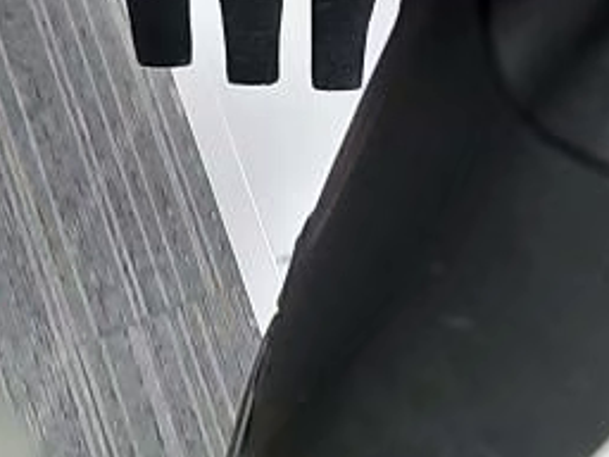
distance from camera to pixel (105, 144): 63 centimetres
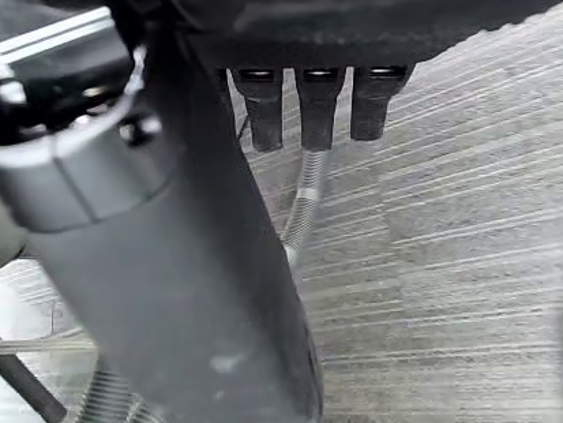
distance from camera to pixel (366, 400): 68 centimetres
